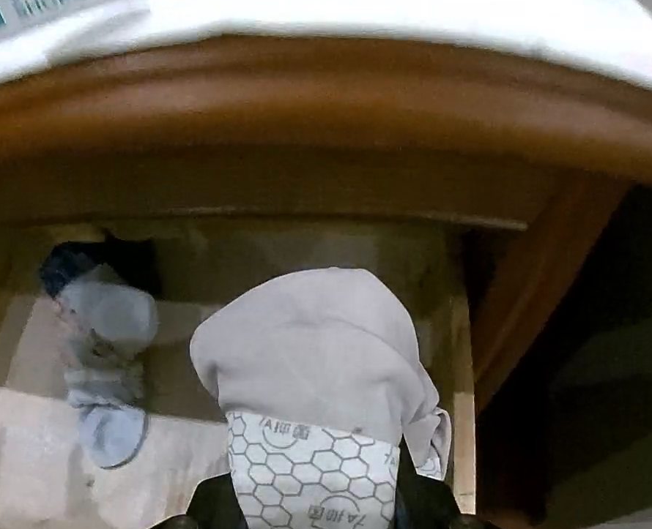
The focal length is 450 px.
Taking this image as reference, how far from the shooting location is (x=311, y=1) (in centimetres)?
9.7

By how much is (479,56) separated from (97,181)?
0.466 ft

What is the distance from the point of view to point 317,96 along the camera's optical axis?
0.311ft

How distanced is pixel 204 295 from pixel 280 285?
228 mm

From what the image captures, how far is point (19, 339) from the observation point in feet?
1.00

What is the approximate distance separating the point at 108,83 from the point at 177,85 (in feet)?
0.07

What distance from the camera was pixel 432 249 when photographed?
0.29 meters

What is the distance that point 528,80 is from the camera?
3.44 inches

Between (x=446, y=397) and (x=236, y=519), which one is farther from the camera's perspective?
(x=446, y=397)

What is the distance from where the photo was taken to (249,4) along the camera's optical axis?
0.10 metres

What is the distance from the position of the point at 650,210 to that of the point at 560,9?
0.707ft

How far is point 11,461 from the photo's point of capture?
24.4cm

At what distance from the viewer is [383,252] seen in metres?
0.34

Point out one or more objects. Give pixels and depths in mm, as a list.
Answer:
- open drawer (173, 401): 273 mm

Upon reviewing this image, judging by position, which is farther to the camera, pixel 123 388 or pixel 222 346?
pixel 123 388

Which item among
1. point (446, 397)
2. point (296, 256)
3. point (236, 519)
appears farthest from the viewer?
point (296, 256)

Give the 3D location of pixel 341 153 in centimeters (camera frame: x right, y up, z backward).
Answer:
(0.5, 3.6, -14.4)

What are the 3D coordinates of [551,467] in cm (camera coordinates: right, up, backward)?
(21.4, -18.5, -35.5)
